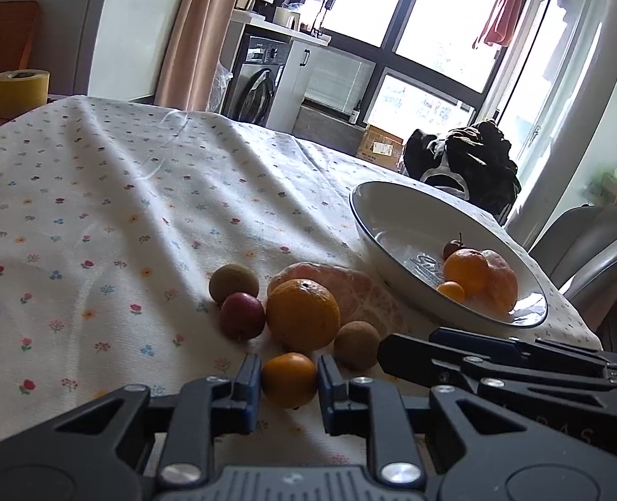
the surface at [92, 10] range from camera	26 in
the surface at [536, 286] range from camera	13 in
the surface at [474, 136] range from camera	49 in
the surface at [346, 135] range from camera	108 in
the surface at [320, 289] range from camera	8 in
